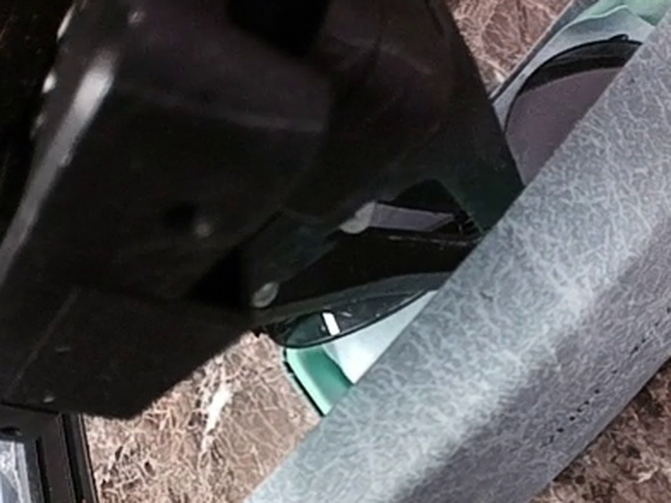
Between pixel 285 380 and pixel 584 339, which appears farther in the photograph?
pixel 285 380

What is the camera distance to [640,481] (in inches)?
4.75

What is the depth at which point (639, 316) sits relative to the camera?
0.251 ft

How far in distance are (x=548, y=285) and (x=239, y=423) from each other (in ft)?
0.500

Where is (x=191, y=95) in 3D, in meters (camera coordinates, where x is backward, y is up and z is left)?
(-0.028, 0.008, 0.007)

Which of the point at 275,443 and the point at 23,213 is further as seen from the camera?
the point at 275,443

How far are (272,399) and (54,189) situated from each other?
0.170 meters

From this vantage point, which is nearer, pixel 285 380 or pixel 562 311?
pixel 562 311

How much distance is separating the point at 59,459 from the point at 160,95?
0.278m

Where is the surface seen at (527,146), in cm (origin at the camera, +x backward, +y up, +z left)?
(-15.6, 2.9, -5.3)

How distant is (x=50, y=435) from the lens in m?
0.262

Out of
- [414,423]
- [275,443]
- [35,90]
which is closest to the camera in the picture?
[35,90]

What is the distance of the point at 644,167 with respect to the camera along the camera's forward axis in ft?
0.208

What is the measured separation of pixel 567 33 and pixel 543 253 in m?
0.117

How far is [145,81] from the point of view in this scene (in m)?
0.026

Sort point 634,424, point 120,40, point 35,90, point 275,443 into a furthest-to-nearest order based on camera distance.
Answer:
point 275,443 → point 634,424 → point 35,90 → point 120,40

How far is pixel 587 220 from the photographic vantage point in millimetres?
66

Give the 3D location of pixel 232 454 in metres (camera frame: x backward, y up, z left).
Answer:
(-0.193, -0.070, 0.035)

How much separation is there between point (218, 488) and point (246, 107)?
0.188 m

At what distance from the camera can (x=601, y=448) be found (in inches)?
5.07

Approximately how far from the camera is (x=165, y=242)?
37 mm

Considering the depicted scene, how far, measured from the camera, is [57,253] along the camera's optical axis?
0.035m

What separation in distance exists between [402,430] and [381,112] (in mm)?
45
